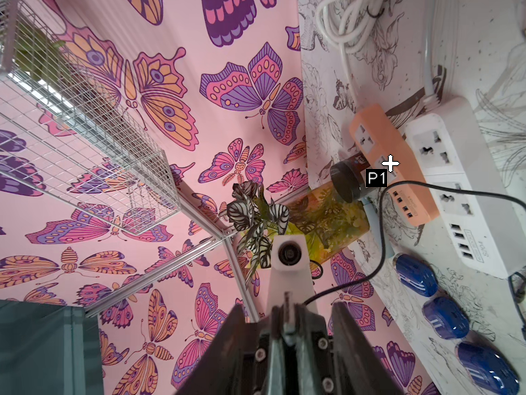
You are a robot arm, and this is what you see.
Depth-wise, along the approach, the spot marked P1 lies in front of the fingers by 21.2 cm.
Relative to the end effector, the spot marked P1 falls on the right.
